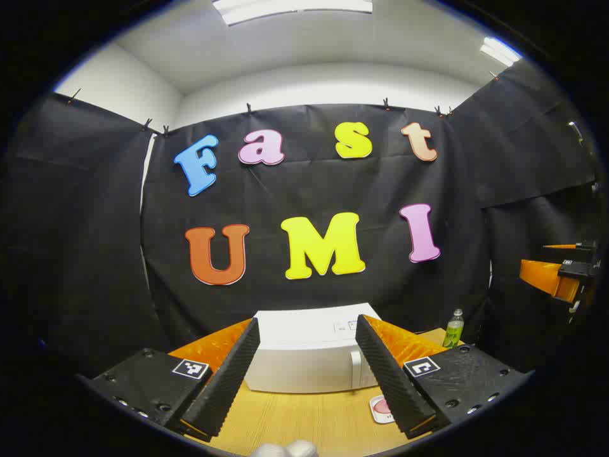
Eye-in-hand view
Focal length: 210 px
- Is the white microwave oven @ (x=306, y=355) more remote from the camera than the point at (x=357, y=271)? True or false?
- false
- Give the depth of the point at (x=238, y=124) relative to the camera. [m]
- Looks like 0.865 m.
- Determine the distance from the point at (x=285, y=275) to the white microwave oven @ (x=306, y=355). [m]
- 0.441 m
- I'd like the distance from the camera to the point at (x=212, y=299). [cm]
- Looks like 75.1 cm.
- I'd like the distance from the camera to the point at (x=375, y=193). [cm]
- The depth is 82.6 cm.
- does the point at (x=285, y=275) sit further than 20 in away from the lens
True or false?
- true
